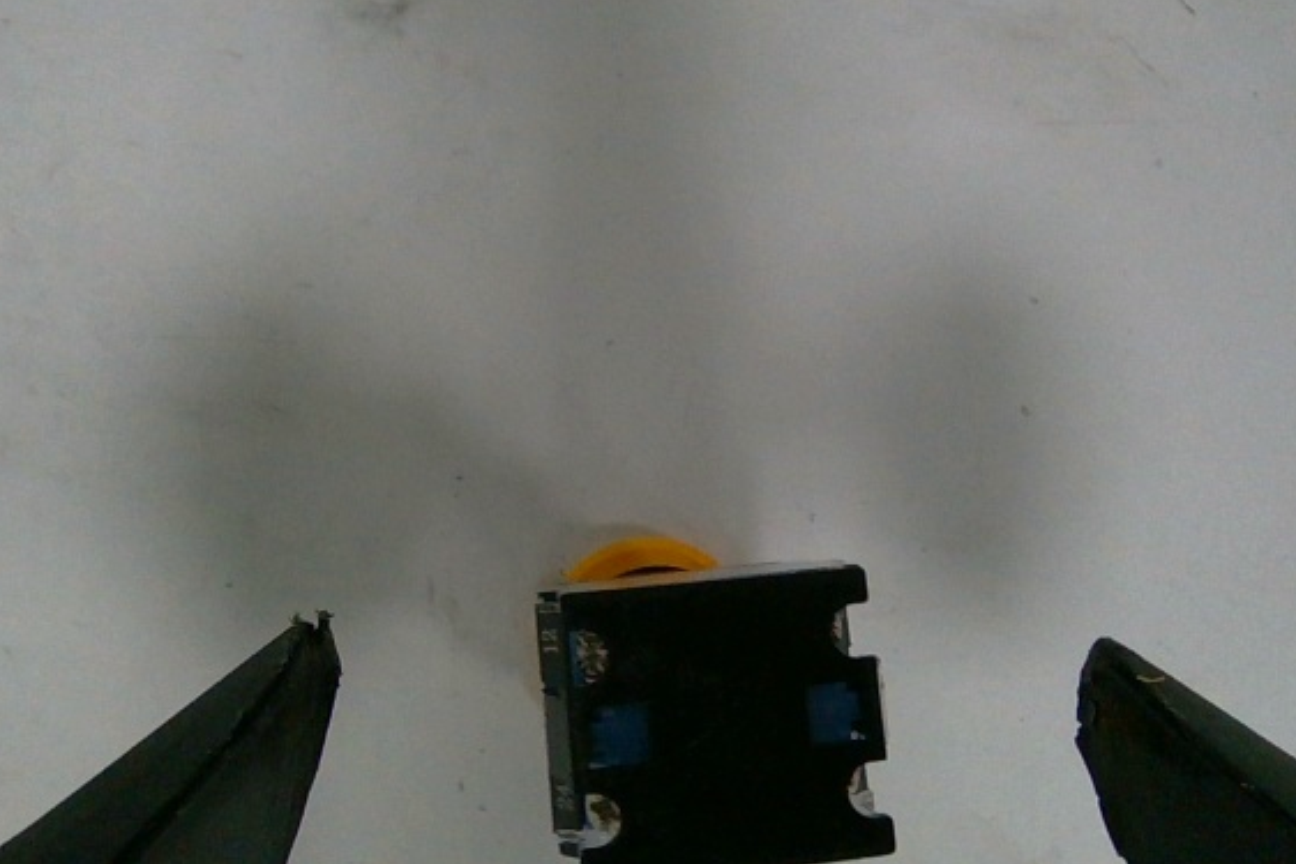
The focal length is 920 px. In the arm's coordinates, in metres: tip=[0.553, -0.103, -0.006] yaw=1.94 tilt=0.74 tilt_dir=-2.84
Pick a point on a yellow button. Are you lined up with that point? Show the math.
Yellow button: pixel (642, 556)
Spot straight below the gripper: (685, 630)
Offset right in the image ≈ 0.001 m
Offset up in the image ≈ 0.014 m
Image right, in the arm's axes = (cos(yaw), sin(yaw)) = (cos(1.94), sin(1.94)) = (-0.361, 0.933)
Image up, in the arm's axes = (-sin(yaw), cos(yaw)) = (-0.933, -0.361)
Move = offset right × image right + offset up × image up = 0.001 × (-0.361, 0.933) + 0.014 × (-0.933, -0.361) = (-0.013, -0.004) m
Goal = tip + move = (0.553, -0.103) + (-0.013, -0.004) = (0.540, -0.107) m
Length of the move = √((-0.013)² + (-0.004)²) = 0.014 m
Lined up (within 0.02 m)? 0.014 < 0.02, so yes
